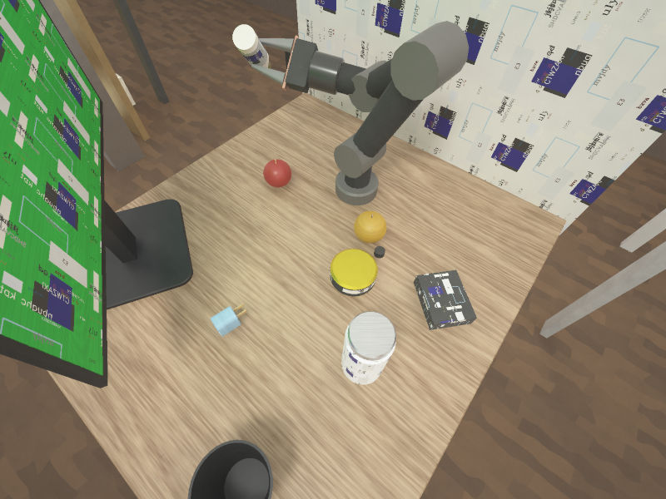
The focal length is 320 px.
Q1. Compare the depth of the bottle at x=250, y=46 and the jar at x=367, y=347. Which is farther?
A1. The bottle sits farther back.

Q2. Compare the depth of the box at x=444, y=299 and the monitor at x=67, y=210. Which is farther?
A2. The box sits farther back.

Q3. Compare the depth of the spot at x=124, y=197 and the spot at x=201, y=496. Which is farther?
A3. The spot at x=124, y=197 sits farther back.

Q4. Compare the depth of the spot at x=410, y=91 and the spot at x=131, y=220. Which is farther?
A4. The spot at x=131, y=220 sits farther back.

